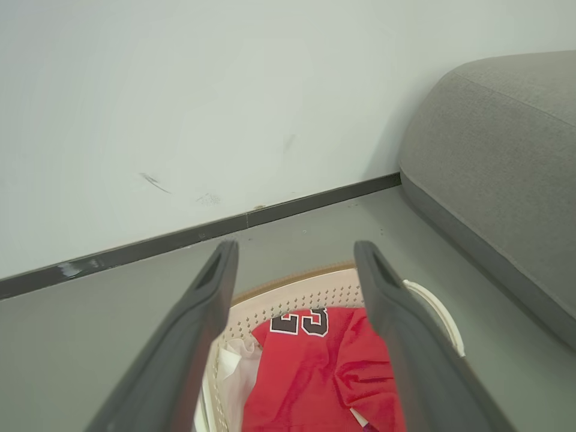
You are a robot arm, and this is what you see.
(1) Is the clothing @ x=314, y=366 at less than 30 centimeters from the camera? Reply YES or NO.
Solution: NO.
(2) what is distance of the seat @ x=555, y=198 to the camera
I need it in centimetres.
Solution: Approximately 37.1 centimeters.
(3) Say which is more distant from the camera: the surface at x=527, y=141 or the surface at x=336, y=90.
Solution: The surface at x=336, y=90.
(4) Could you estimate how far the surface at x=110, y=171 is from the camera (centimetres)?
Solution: Approximately 46.7 centimeters.
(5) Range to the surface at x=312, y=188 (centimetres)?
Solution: Approximately 66.8 centimeters.
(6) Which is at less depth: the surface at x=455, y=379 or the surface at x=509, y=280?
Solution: The surface at x=455, y=379.
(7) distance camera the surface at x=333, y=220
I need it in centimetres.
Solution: Approximately 68.0 centimeters.
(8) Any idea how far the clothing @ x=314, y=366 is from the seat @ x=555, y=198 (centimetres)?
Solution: Approximately 39.3 centimeters.
